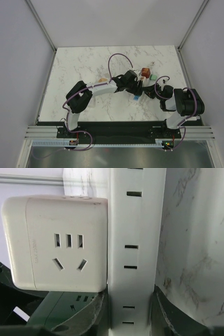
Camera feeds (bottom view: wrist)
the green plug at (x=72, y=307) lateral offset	Left: 2 in
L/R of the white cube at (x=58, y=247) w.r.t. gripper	Left
